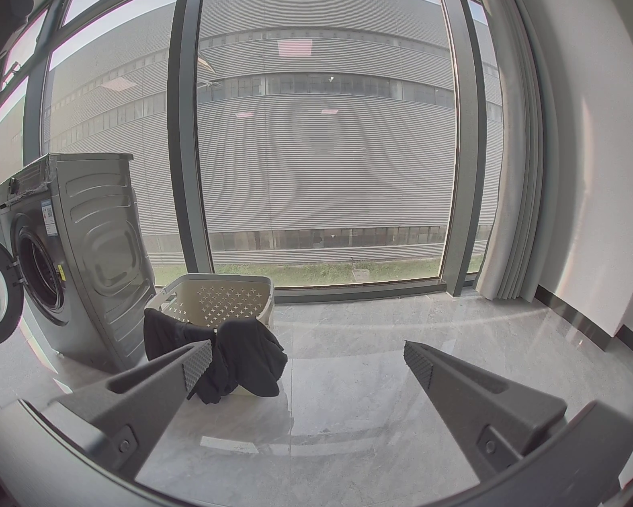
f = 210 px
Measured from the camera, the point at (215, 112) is 32.4 in away.
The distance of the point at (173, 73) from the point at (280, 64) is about 20.1 in.
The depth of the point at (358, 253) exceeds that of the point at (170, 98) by 21.3 in.
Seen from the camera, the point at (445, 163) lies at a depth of 40.8 in.
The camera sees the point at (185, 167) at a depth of 31.6 in.
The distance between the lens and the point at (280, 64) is 30.1 in.
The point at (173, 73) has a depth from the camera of 23.7 in.
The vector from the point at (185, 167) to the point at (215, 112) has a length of 12.7 in.
